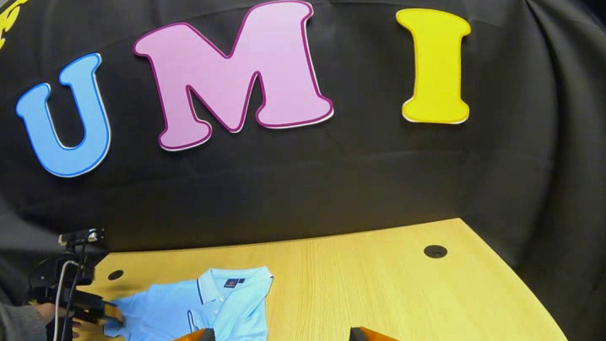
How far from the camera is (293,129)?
55.4 cm

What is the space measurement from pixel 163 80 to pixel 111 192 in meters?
0.37

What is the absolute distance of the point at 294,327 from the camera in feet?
1.22

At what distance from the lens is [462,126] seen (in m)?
0.54

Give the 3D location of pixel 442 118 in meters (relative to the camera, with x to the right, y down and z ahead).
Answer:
(0.306, -0.140, 0.532)

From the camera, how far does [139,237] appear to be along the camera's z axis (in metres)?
0.67

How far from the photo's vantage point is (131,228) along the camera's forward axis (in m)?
0.65

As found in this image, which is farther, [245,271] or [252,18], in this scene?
[245,271]

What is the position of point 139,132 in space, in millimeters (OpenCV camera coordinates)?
(-368, -113, 537)

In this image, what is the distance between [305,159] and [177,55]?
375mm

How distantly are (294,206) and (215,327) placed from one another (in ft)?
1.16

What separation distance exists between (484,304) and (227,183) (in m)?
0.60

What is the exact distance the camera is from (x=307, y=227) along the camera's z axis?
66.0 centimetres

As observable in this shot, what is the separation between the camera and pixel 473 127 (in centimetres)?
53.5

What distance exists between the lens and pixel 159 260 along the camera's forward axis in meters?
0.64

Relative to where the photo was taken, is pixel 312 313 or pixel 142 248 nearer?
pixel 312 313

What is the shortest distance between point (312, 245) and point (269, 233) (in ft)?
0.38

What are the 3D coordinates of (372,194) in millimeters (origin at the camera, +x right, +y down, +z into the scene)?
(165, 60, 620)

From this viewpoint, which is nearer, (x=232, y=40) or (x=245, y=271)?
(x=232, y=40)

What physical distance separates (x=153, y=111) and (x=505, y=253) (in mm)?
1042

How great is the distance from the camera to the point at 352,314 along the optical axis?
0.39m
